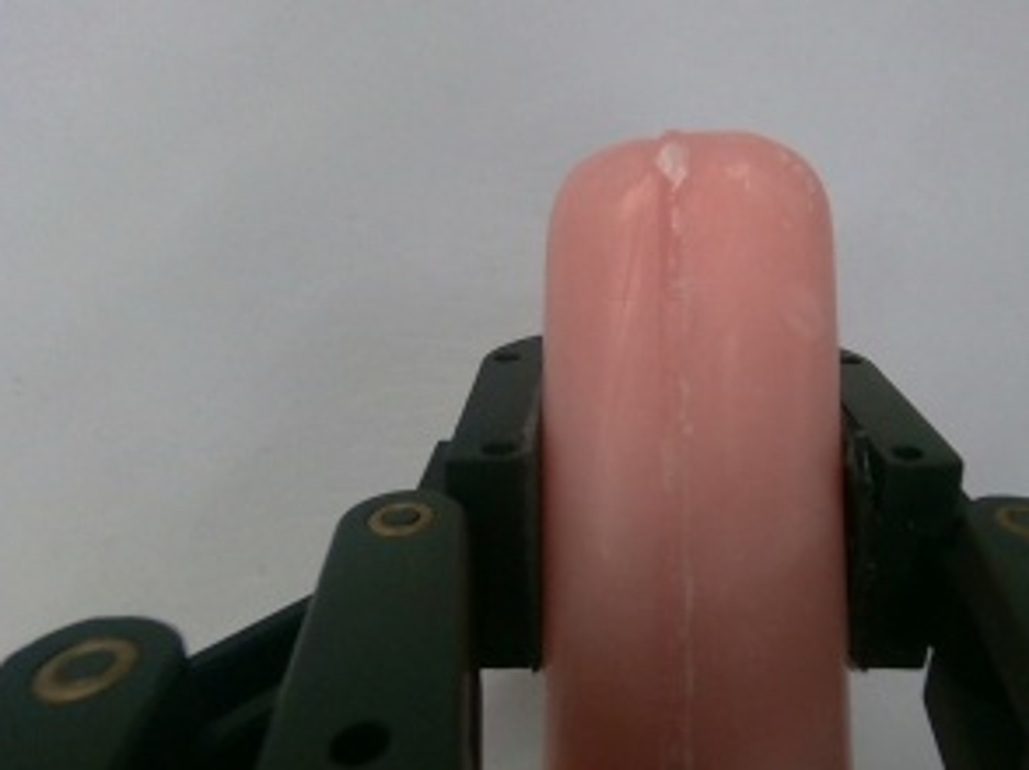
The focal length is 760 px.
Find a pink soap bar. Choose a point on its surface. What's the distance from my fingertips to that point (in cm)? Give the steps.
Where the fingertips would meet: at (656, 387), depth: about 10.8 cm
Pink soap bar: at (698, 729), depth: about 7.3 cm
Forward = object depth - fingertip depth = 7.3 - 10.8 = -3.5 cm
Right of the fingertips: about 0.3 cm
Down from the fingertips: about 3.5 cm
Distance = sqrt(forward^2 + right^2 + down^2) = sqrt((-3.5)^2 + 0.3^2 + 3.5^2) = 5.0 cm
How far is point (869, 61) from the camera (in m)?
0.155
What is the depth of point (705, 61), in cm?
15.3
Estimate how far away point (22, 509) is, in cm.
13.4
